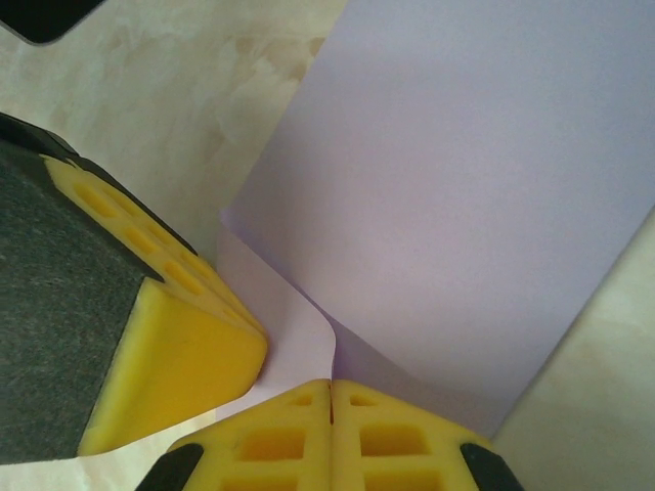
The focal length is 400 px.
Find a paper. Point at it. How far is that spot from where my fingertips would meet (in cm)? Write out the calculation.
Where the fingertips would meet: pixel (330, 401), depth ~ 9.3 cm
Paper: pixel (461, 194), depth ~ 9.4 cm
Ahead = object depth - fingertip depth = 9.4 - 9.3 = 0.1 cm
Right of the fingertips ~ 3.1 cm
Down from the fingertips ~ -4.8 cm
Total distance = sqrt(ahead**2 + right**2 + down**2) = sqrt(0.1**2 + 3.1**2 + (-4.8)**2) = 5.7 cm
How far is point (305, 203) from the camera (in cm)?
11.7
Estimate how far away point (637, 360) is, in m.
0.071
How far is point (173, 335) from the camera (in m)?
0.074
